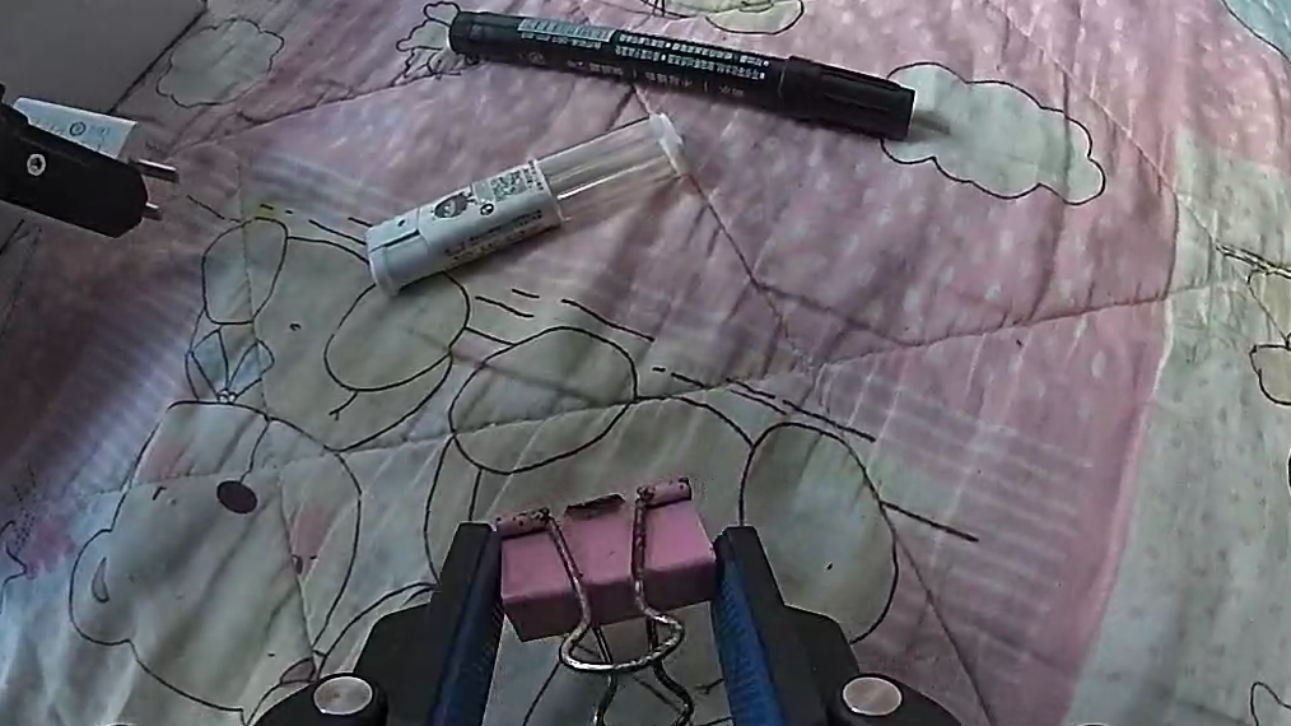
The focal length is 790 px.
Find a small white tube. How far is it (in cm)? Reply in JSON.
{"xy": [551, 191], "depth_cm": 18.5}
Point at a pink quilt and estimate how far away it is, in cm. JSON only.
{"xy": [1152, 392], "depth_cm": 13.9}
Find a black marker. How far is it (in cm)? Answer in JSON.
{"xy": [820, 93], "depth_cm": 18.2}
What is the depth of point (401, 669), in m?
0.084
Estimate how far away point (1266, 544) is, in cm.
11.7
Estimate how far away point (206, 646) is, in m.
0.147
